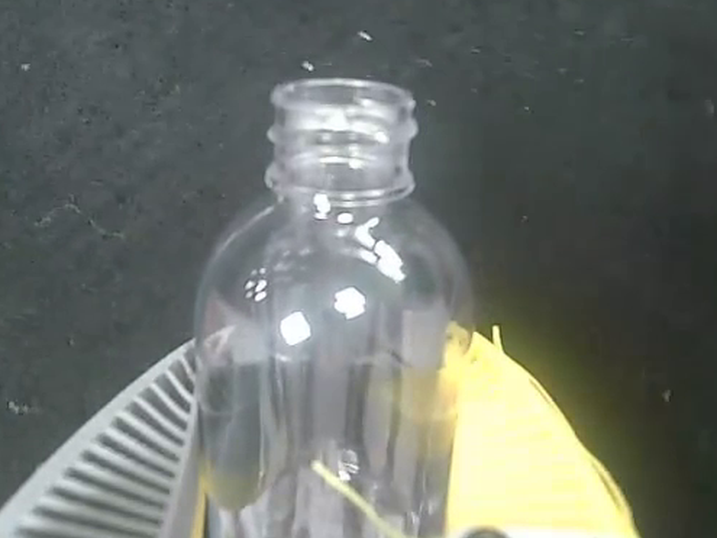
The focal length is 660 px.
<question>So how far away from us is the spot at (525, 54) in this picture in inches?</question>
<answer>6.5</answer>
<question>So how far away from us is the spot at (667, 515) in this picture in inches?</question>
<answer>7.3</answer>
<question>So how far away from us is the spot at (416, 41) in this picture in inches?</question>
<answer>6.5</answer>
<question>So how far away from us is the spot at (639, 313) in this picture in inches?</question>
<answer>6.9</answer>
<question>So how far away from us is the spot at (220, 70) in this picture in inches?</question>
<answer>6.7</answer>
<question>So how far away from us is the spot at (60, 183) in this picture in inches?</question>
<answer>7.0</answer>
